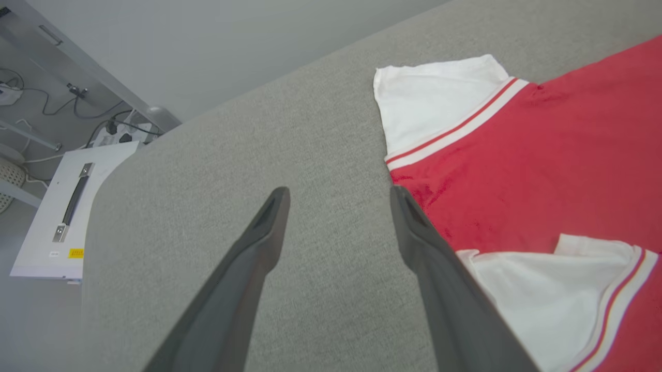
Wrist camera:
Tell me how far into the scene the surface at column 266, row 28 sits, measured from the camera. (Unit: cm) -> I'd say 42.5 cm.
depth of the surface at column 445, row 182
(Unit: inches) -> Roughly 8.6 in.
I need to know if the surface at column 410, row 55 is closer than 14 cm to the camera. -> no
